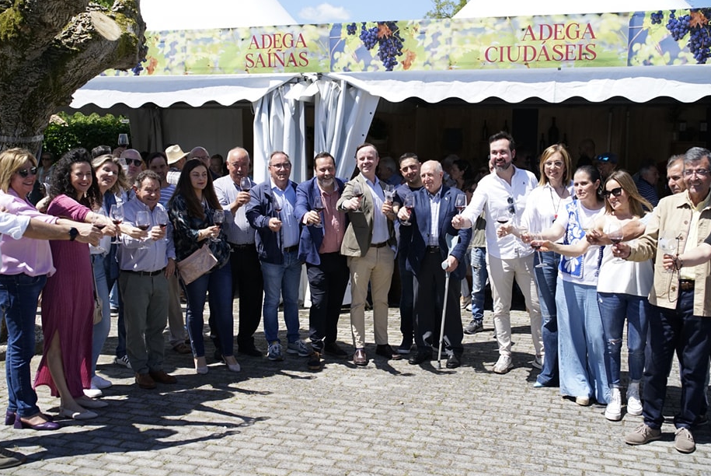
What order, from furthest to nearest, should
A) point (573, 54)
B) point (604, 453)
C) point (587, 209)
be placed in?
point (573, 54)
point (587, 209)
point (604, 453)

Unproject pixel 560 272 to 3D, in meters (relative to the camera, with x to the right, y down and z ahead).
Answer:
(1.54, 0.26, 5.89)

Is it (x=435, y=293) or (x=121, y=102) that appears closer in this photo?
(x=435, y=293)

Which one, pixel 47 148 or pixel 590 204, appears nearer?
pixel 590 204

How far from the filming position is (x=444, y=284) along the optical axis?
265 inches

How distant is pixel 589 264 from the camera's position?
567 cm

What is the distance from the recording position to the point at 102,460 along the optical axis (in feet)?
15.3

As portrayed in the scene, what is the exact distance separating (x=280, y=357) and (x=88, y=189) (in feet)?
7.45

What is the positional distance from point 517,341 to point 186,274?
11.1 feet

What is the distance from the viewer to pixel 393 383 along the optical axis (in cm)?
629

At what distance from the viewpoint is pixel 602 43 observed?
8.08m

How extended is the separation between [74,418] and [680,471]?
3.88 m

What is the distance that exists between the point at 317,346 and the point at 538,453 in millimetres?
2453

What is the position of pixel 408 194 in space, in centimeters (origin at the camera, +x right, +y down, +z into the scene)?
(45, -38, 674)

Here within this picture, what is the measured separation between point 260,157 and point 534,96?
316cm

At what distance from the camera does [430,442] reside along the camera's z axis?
500 centimetres

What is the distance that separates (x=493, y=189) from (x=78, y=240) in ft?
11.1

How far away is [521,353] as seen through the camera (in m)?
7.30

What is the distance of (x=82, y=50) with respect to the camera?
690 centimetres

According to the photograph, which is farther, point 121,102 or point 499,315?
point 121,102

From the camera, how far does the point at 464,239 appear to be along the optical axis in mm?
6528

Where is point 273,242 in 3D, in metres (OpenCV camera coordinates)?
(-0.70, 0.04, 6.71)

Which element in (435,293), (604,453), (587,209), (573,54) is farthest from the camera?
(573,54)
